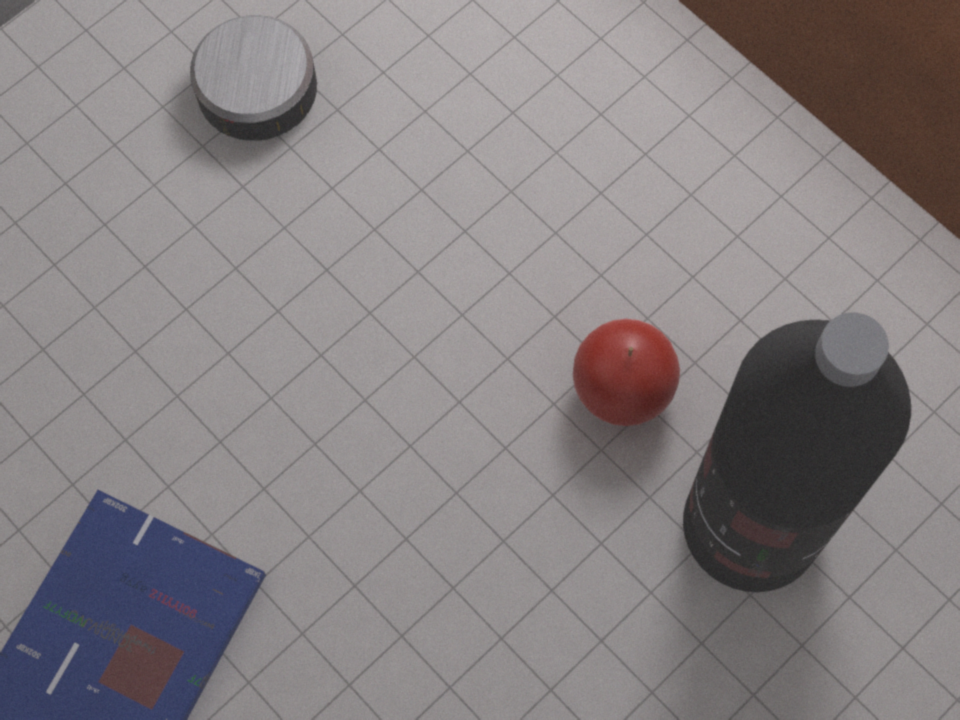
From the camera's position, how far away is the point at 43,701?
953 millimetres

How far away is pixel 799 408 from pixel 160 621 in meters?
0.437

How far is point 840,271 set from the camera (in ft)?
3.478

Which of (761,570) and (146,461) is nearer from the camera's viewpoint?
(761,570)

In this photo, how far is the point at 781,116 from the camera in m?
1.103

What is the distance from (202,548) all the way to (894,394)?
0.449 metres

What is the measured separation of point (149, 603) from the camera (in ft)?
3.194

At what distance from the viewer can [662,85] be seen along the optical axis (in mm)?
1113

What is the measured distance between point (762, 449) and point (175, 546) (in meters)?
0.401

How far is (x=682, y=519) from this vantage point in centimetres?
100.0

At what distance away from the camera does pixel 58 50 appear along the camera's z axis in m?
1.130

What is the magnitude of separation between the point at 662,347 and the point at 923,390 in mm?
184

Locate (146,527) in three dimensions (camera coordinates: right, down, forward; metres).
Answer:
(-0.209, 0.105, 0.991)

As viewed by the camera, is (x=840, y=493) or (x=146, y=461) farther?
(x=146, y=461)

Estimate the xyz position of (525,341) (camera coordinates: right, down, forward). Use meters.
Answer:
(0.030, -0.012, 1.045)

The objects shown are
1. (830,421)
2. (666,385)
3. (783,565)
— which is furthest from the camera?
(666,385)

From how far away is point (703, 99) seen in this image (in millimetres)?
1109
